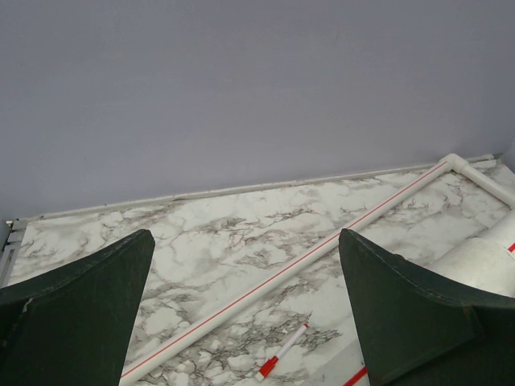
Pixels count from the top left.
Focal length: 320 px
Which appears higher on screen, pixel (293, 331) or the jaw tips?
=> the jaw tips
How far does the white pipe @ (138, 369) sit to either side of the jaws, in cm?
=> left: 16.6 centimeters
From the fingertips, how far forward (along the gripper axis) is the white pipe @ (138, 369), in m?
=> 0.016 meters
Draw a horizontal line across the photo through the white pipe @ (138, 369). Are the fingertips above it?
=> yes
